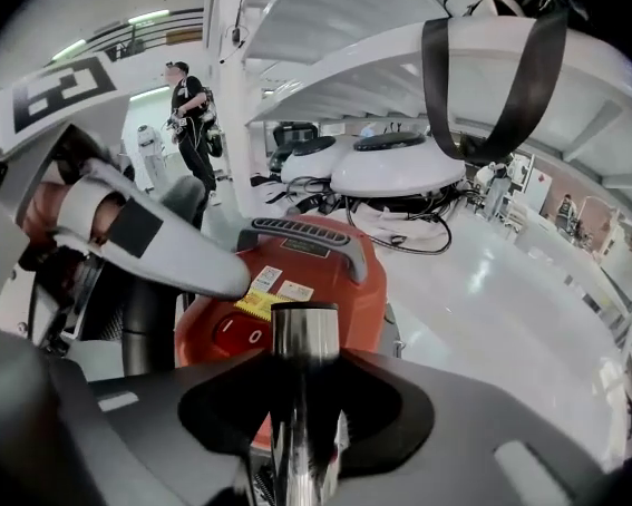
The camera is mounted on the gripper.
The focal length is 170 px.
The wand seen at x=304, y=343 is at a depth of 7.7 cm.
Given pixel x=423, y=338 and pixel x=173, y=252, the farther one from the lens is pixel x=423, y=338.
Judging by eye, pixel x=285, y=311 is 8.3 cm from the camera.
The distance of pixel x=339, y=249 from pixel x=173, y=252 is about 12.1 cm.
As the crow flies, the wand seen at x=304, y=343 to pixel x=297, y=162 is 66.9 cm.
Straight-line distance, pixel x=423, y=338 to pixel x=392, y=348: 8.1 cm.
